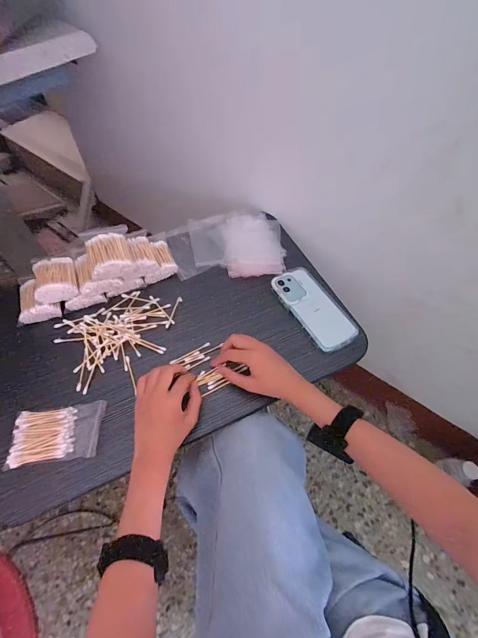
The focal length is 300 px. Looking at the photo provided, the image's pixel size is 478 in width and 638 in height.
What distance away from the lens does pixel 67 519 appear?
0.776 meters

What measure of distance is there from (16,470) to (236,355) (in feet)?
1.068

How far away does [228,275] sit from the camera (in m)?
0.562

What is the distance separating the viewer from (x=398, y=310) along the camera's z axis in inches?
26.09

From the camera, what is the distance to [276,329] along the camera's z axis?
1.705 feet

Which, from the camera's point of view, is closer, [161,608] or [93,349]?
[93,349]

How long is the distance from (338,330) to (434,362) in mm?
322

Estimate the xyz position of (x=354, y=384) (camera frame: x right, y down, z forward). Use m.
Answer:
(0.356, 0.200, 0.927)

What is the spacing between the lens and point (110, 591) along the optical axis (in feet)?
0.922

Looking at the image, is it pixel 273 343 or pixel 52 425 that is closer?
pixel 52 425

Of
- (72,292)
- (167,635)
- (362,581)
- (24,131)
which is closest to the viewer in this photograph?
(362,581)

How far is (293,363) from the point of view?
1.617 ft

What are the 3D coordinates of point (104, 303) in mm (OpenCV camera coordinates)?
(-234, -27, 527)

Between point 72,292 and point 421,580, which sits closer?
point 72,292

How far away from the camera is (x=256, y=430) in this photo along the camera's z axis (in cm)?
43.4

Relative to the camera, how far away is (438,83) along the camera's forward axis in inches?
16.45

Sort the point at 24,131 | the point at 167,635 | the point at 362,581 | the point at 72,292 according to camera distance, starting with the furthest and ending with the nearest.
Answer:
the point at 24,131
the point at 167,635
the point at 72,292
the point at 362,581

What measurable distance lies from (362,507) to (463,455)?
0.285 metres

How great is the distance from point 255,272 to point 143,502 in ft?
1.281

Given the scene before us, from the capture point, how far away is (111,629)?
0.264 meters

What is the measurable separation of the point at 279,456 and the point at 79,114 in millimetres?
1099

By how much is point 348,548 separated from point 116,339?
469mm

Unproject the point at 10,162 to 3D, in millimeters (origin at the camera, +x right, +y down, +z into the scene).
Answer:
(-1123, -767, 1483)
